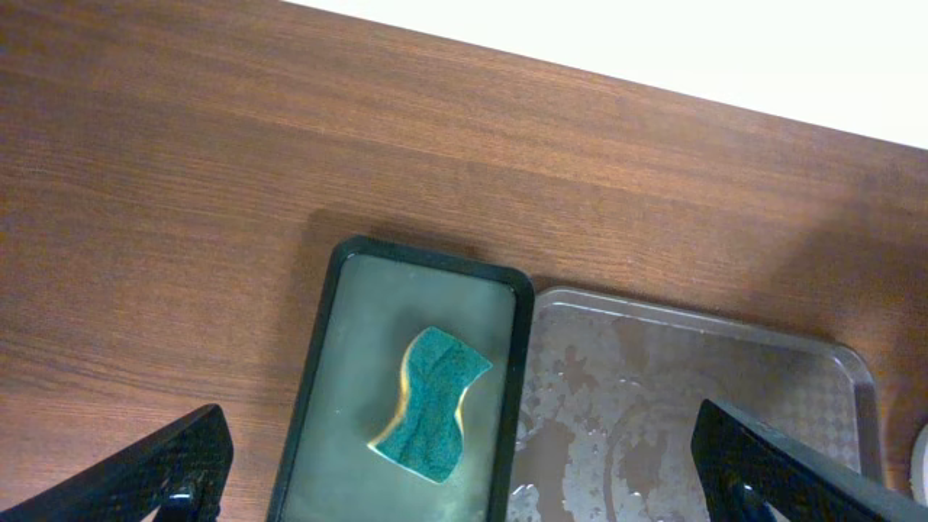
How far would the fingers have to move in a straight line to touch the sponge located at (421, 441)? 31.8 cm
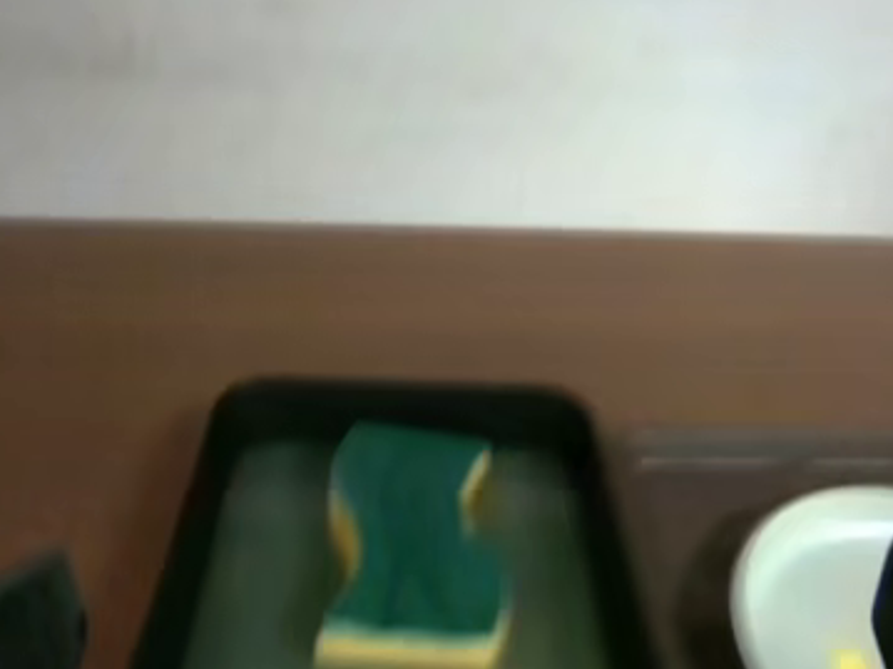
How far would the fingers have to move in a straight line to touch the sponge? 22.9 cm
